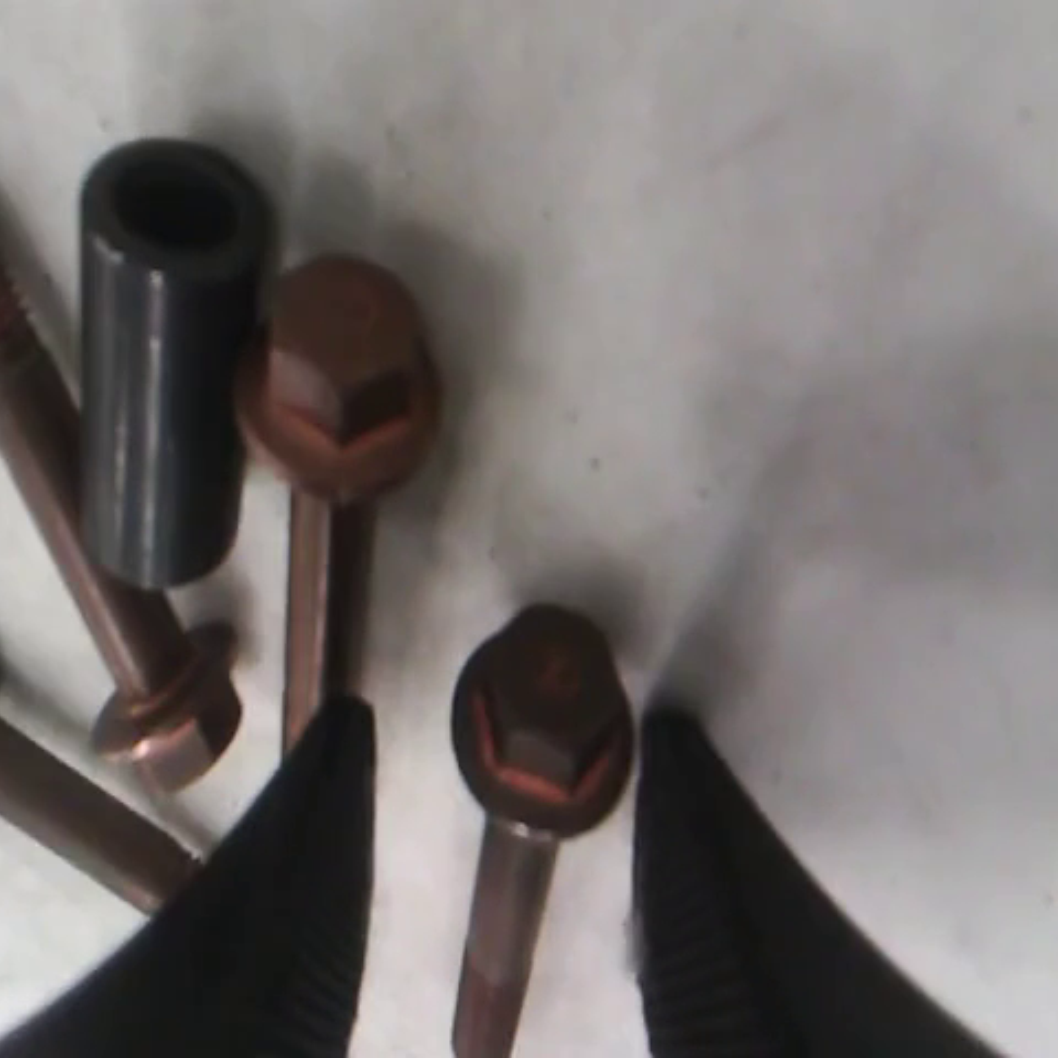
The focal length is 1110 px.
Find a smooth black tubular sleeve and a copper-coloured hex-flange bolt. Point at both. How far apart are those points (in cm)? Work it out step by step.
Smooth black tubular sleeve: at (173, 214), depth ~ 9.8 cm
Copper-coloured hex-flange bolt: at (173, 710), depth ~ 12.5 cm
Difference across the image ~ 5.0 cm
Depth difference = 12.5 - 9.8 = 2.7 cm
Total distance = sqrt(difference across the image**2 + depth difference**2) = sqrt(5.0**2 + 2.7**2) = 5.7 cm
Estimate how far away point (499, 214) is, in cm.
9.4
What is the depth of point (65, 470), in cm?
11.5
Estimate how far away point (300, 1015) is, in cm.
9.8
